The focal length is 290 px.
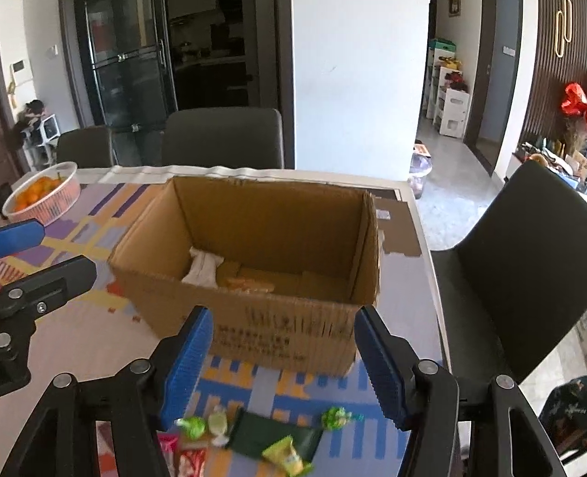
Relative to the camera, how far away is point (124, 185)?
63.0cm

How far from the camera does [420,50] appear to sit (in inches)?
37.99

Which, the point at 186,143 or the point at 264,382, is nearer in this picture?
the point at 264,382

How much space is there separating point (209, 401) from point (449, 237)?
171.6cm

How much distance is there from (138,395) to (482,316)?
29.94 inches

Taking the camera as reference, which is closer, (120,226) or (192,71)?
(120,226)

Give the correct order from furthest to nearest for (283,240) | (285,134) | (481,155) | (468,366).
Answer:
(481,155) → (285,134) → (468,366) → (283,240)

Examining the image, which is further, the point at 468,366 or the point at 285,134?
the point at 285,134

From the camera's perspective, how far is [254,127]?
0.72 m

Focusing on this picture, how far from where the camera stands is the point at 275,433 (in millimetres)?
234

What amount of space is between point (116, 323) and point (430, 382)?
1.308 ft

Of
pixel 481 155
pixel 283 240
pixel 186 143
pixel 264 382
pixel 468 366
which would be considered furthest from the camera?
pixel 481 155

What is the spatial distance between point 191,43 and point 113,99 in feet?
7.36

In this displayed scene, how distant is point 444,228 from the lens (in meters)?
1.66

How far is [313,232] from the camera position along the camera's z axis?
33.5cm

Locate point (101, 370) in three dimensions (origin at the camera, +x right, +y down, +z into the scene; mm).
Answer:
(-243, 171, 275)

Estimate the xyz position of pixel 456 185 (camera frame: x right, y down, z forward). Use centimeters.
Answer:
(136.8, -43.4, 208.5)

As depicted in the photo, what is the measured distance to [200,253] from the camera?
14.75 inches

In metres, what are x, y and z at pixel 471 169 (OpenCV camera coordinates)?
(1.755, -0.668, 2.341)

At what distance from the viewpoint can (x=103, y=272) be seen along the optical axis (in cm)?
40.4

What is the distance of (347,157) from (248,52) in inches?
32.71

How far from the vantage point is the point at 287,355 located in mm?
256

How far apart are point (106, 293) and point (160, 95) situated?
1532mm
